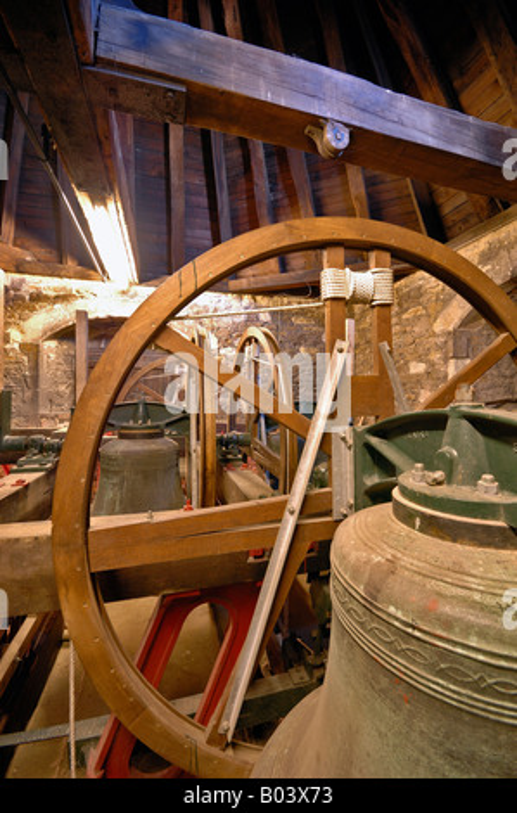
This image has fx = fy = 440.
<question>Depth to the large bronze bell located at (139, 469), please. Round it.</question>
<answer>approx. 2.5 m</answer>
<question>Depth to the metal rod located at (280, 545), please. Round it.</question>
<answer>approx. 1.3 m</answer>
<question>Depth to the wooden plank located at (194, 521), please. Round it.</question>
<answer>approx. 1.3 m</answer>
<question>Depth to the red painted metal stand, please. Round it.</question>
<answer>approx. 1.5 m</answer>
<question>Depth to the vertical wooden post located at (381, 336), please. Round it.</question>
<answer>approx. 1.5 m</answer>
